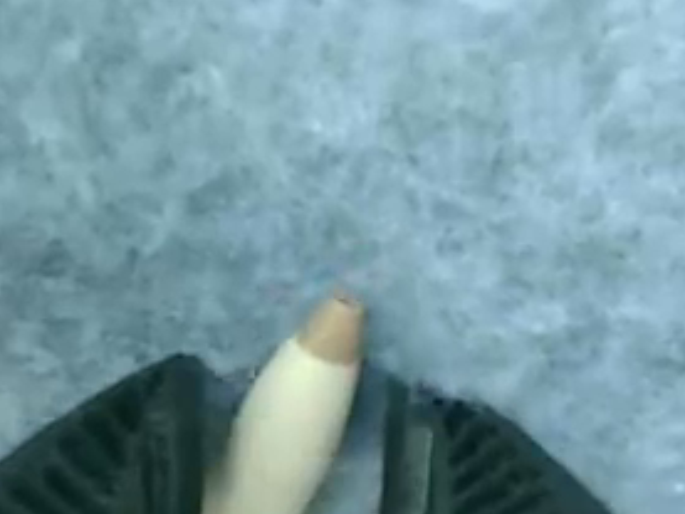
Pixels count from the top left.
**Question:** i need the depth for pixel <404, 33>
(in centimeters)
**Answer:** 10.3 cm.

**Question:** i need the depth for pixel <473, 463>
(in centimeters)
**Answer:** 10.9 cm.

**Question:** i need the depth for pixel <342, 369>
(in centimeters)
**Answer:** 11.4 cm.

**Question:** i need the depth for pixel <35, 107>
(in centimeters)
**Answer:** 10.8 cm.

